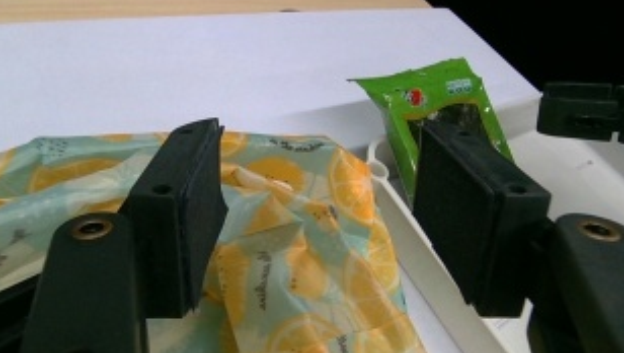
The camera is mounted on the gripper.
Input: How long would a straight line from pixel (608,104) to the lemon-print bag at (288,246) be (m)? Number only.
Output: 0.206
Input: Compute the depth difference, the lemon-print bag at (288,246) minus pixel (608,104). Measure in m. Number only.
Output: -0.060
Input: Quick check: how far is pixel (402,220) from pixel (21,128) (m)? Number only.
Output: 0.236
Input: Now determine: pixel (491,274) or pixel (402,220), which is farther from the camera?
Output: pixel (402,220)
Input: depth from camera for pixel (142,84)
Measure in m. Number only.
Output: 0.310
